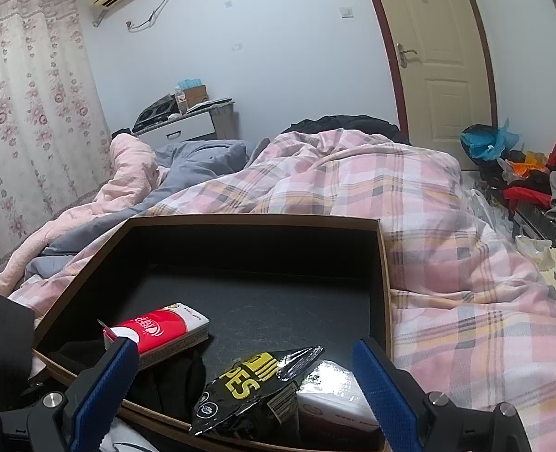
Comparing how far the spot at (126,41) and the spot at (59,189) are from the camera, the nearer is the spot at (59,189).
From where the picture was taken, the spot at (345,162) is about 0.39 metres away.
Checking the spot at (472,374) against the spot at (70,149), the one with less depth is the spot at (472,374).
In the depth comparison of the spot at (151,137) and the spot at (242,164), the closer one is the spot at (242,164).
